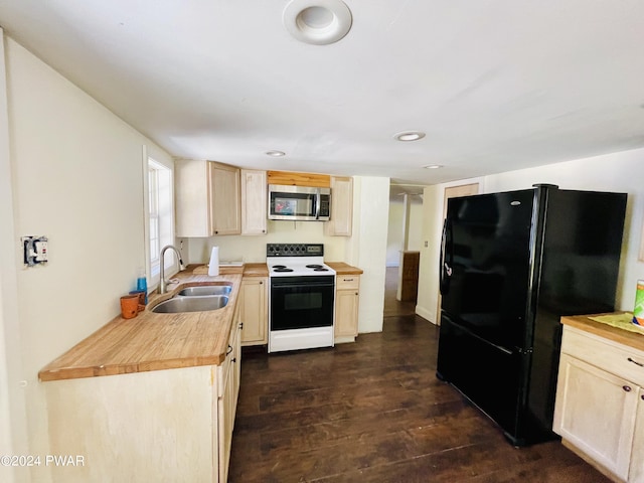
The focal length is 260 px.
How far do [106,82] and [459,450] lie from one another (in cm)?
291

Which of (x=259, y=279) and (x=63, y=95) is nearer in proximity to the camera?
(x=63, y=95)

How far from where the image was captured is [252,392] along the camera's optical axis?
230 cm

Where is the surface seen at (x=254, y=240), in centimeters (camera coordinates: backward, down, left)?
(-351, -1, 91)

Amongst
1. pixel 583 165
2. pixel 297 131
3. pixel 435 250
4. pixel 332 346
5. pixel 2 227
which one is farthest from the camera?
pixel 435 250

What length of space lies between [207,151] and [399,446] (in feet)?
9.04

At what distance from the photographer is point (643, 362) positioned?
1443 millimetres

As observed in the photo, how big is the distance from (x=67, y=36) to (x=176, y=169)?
198 cm

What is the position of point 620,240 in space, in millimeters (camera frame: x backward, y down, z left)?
(-1927, -4, -2190)

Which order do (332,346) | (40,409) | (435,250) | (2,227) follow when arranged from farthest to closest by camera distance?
(435,250), (332,346), (40,409), (2,227)

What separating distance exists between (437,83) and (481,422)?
7.93ft

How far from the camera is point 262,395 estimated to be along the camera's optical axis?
7.43 feet

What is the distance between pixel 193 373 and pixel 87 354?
470 millimetres

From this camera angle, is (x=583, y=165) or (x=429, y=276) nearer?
(x=583, y=165)

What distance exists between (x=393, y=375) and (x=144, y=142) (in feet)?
9.84

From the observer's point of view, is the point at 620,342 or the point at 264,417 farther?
the point at 264,417

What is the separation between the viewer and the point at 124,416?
1.14 metres

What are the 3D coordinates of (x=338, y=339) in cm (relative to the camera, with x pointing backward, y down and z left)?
(-331, 124, -21)

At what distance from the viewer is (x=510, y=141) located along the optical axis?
71.9 inches

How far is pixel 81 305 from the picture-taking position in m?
1.27

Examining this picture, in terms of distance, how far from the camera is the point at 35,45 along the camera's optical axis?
35.9 inches

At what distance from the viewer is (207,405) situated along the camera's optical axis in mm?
1227

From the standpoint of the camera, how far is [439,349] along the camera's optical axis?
8.54 ft
